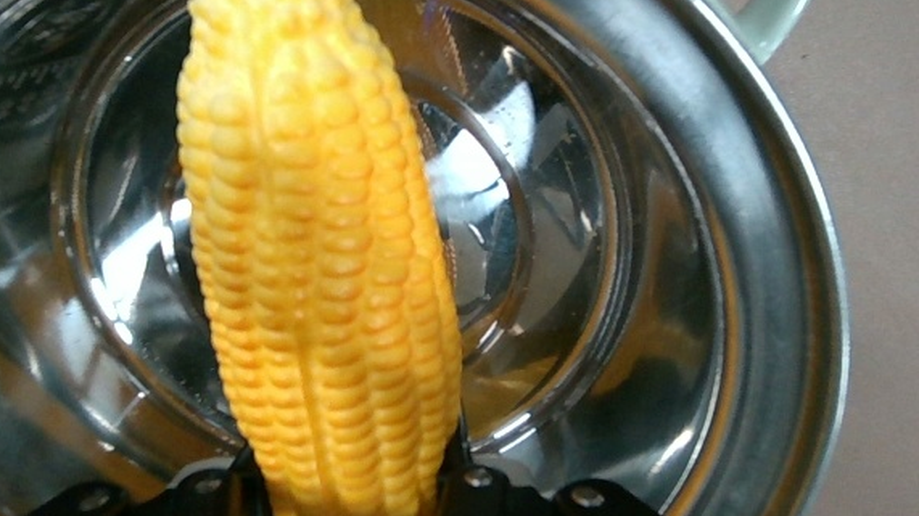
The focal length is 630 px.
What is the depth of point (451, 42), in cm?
17.4
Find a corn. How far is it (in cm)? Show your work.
Position in the image: (316, 235)
Edge pixels: (194, 233), (427, 183)
Size in the image = sqrt((427 - 194)^2 + (233 - 183)^2) = 238 px
Physical size: about 4.0 cm
Depth = focal length * physical size / size in the image = 630 * 4.0 / 238 = 10.6 cm
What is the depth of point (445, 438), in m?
0.12
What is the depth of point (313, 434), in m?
0.11
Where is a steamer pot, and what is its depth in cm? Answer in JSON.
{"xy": [634, 211], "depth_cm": 15.9}
